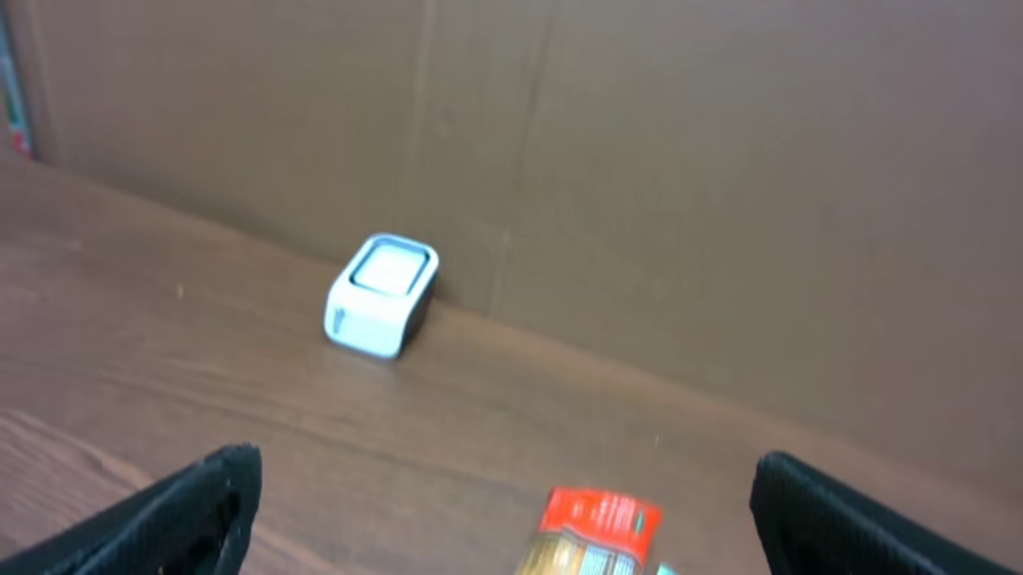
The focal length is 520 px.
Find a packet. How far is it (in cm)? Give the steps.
Pixel: (598, 524)
Edges: (537, 531), (654, 531)
Apparent span = 654 − 537 = 117 px
Real span ≈ 8.3 cm
Distance = focal length × real span ÷ apparent span = 520 × 8.3 ÷ 117 = 36.9 cm
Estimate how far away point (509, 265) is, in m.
0.666
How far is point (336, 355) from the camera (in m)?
0.554
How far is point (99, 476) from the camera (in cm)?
37.0
